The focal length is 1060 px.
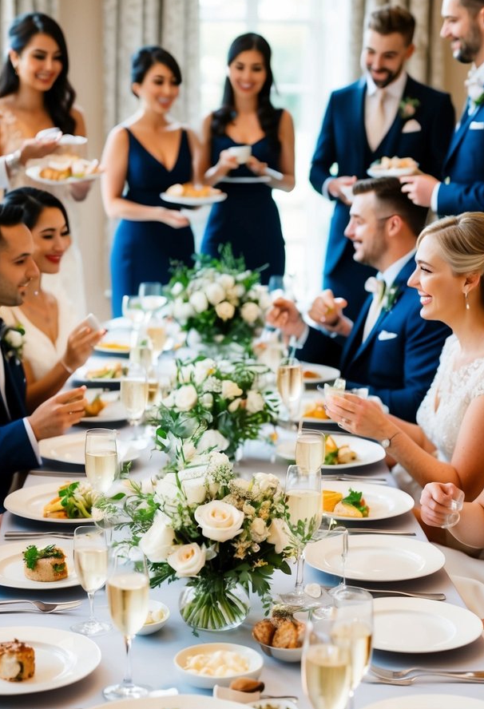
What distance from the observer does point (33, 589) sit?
1825 millimetres

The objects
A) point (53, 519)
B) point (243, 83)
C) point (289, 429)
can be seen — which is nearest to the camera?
point (53, 519)

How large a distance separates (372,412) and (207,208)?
439 centimetres

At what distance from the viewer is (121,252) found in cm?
551

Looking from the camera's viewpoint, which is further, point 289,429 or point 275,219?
point 275,219

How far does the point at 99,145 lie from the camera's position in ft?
21.8

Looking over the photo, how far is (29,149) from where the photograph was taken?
4321mm

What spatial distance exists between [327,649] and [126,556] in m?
0.37

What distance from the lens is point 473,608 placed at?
7.22 feet

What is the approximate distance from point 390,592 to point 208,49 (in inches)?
223

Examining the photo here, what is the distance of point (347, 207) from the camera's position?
5226mm

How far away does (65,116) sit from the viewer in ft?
16.6

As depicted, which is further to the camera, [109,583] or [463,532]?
[463,532]

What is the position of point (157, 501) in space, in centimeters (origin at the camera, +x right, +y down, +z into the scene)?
(-13, 23, 161)

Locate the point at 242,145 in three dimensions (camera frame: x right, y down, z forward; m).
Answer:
(0.00, -1.10, 5.57)

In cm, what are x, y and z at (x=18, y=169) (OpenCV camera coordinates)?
(-101, -84, 478)

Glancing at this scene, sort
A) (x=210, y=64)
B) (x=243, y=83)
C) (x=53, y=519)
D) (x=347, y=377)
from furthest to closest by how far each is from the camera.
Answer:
(x=210, y=64) > (x=243, y=83) > (x=347, y=377) > (x=53, y=519)

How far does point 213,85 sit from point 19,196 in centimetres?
355

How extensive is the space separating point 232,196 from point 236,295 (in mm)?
2264

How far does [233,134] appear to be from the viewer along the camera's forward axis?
18.5 ft

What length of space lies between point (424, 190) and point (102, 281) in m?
3.01

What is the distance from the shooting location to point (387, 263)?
12.2 feet
